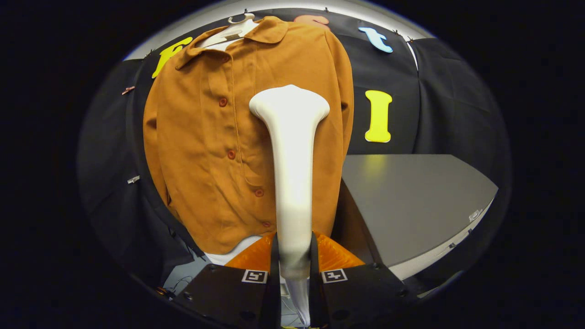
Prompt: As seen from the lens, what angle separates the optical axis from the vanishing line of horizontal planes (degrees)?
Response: 25

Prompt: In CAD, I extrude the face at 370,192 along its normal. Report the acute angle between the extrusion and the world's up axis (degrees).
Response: 0

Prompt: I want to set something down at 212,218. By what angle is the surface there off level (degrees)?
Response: 78

